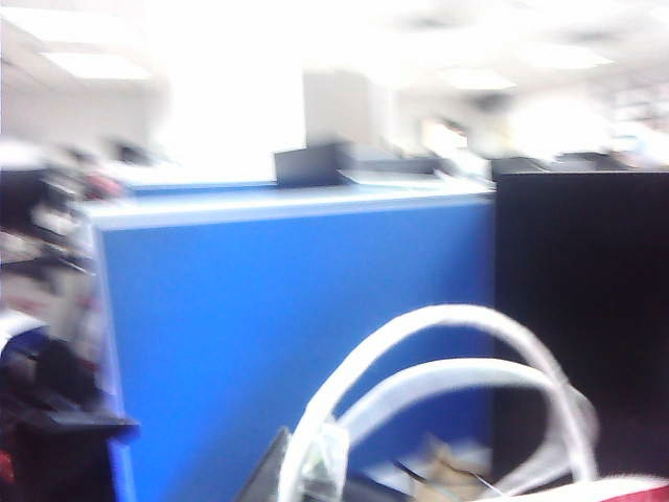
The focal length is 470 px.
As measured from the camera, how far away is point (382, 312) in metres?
0.762

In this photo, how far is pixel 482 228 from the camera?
815 millimetres

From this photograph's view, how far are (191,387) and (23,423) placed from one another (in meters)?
0.323

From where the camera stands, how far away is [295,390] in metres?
0.726

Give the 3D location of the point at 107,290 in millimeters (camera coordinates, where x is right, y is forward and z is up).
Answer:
(-296, 605, -52)

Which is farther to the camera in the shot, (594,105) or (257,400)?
(594,105)

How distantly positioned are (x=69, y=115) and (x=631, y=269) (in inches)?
243.13

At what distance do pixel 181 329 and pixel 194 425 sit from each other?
0.142m

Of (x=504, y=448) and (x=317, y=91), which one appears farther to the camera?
(x=317, y=91)

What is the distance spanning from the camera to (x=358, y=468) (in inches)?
31.03

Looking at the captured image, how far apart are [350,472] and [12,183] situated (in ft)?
3.734

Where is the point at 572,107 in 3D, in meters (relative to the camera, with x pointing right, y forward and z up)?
(2.894, 5.970, 1.777)

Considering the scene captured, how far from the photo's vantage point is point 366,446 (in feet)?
2.589

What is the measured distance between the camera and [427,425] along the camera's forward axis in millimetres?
829

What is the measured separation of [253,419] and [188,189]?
110.9 cm

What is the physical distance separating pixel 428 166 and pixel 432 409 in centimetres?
69.1

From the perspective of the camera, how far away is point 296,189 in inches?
48.56

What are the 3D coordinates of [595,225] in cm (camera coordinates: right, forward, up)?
(20.9, 39.3, 2.0)

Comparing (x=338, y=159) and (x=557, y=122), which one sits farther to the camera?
(x=557, y=122)

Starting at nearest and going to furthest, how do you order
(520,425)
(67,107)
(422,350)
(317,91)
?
(520,425) < (422,350) < (317,91) < (67,107)

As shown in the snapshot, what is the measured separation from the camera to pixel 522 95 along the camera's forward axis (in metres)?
6.199

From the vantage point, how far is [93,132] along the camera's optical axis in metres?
5.461

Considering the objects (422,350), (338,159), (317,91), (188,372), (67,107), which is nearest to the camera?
(188,372)
